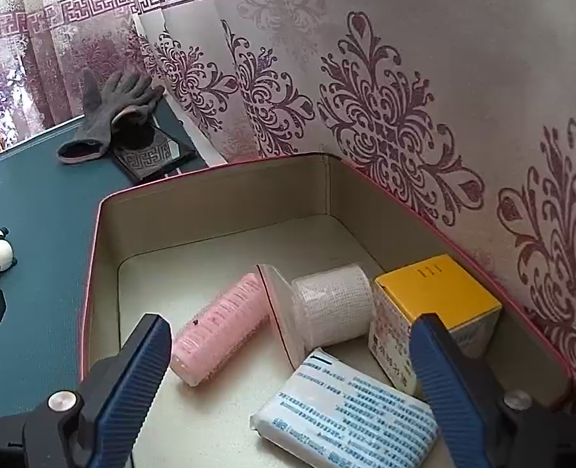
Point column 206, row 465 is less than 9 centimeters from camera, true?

No.

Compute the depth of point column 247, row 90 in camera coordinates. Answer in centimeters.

Around 31 centimeters.

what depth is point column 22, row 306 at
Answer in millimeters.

Its depth is about 276 millimeters.

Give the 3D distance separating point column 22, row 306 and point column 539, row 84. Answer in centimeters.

Somewhere around 37 centimeters.

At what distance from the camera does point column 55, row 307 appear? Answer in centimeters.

About 27 centimeters.

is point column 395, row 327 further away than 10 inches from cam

No.

